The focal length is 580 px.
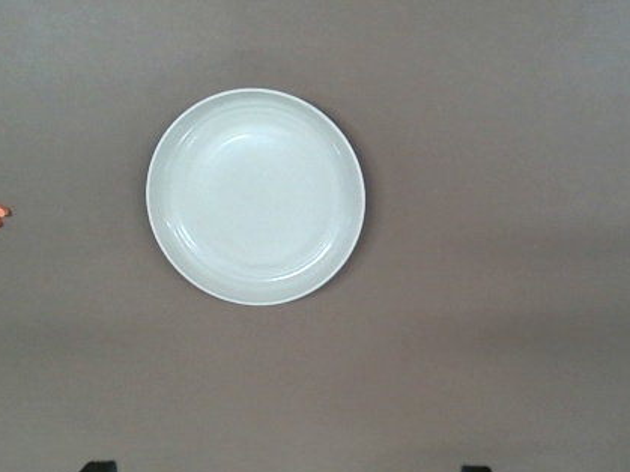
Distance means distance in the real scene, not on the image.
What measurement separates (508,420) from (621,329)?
0.478 ft

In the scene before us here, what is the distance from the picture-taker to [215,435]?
615mm

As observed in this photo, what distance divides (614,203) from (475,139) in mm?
146

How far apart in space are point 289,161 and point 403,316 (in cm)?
18.8

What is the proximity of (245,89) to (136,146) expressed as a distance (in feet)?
0.399

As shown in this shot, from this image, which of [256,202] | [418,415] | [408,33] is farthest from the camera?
[418,415]

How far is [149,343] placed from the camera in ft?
1.952

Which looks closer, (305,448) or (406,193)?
(406,193)

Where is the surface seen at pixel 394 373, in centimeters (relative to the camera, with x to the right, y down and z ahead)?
(8.1, 14.1, 58.7)

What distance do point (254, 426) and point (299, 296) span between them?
0.154m

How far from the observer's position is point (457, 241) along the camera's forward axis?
0.554 meters

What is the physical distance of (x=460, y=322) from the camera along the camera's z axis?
1.875 feet

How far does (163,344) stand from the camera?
595 millimetres

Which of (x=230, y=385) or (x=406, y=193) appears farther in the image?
(x=230, y=385)

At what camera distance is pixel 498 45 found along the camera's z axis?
0.515 m

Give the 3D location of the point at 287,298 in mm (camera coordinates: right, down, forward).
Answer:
(-26, 60, 555)

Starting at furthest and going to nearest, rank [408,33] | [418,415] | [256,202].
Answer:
[418,415] → [256,202] → [408,33]

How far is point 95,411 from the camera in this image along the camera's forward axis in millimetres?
616

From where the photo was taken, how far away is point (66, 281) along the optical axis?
0.585m

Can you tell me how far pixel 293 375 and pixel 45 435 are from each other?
0.282 meters

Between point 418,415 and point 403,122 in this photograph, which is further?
point 418,415

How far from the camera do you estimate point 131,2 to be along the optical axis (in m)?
0.523

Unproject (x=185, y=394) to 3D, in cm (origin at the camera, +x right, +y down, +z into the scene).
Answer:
(-13.6, 16.7, 60.6)
